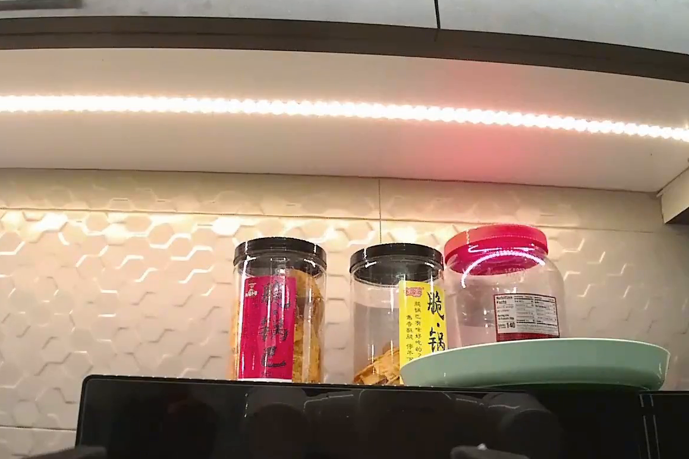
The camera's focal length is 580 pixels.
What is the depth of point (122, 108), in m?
0.660
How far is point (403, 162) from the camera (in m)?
0.771
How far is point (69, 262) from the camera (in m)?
0.778
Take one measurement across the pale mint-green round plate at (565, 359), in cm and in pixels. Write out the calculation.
Physical span: about 15.9 cm
Opposite edges: (407, 363), (667, 364)
Apparent span = sqrt((667 - 407)^2 + (364 - 363)^2) = 260 px
